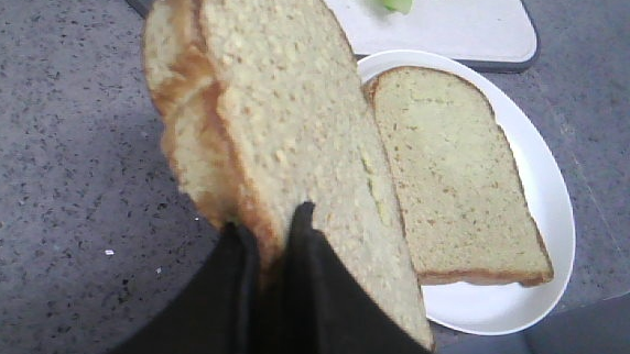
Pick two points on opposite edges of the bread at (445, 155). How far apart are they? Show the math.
True span ≈ 14.2 cm
Endpoints: (416, 67), (489, 283)
Apparent span = √((489 - 416)² + (283 - 67)²) = 228 px
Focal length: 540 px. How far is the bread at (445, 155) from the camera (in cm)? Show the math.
Depth = focal length · true span / apparent span = 540 · 14.2 / 228 = 33.6 cm
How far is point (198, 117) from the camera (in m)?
0.116
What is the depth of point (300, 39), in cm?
15.6
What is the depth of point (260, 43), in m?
0.136
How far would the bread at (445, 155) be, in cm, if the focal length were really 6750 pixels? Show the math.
Depth = focal length · true span / apparent span = 6750 · 14.2 / 228 = 420.4 cm
